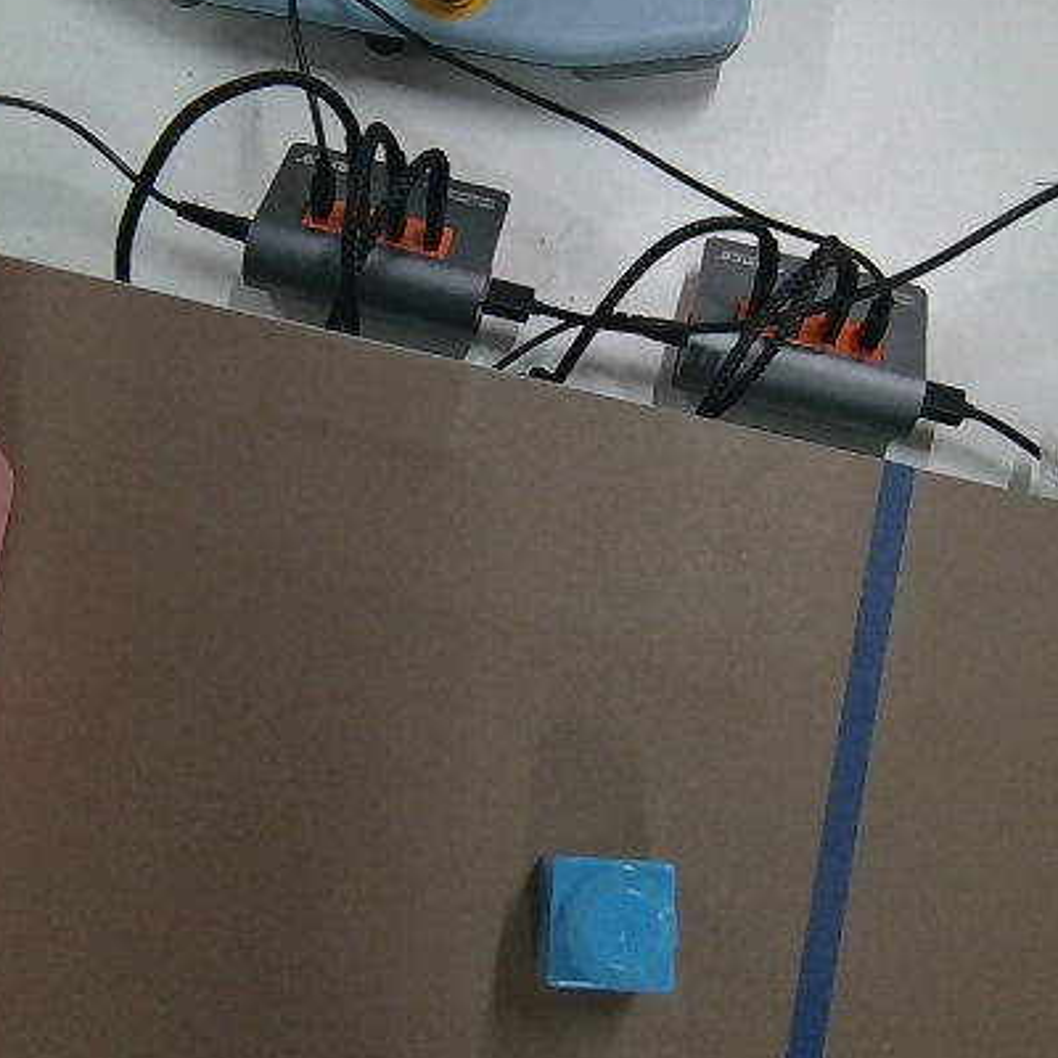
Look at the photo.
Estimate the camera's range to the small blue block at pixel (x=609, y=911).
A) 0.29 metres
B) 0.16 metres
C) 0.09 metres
A
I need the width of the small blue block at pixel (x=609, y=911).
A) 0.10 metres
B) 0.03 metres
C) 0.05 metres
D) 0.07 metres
B
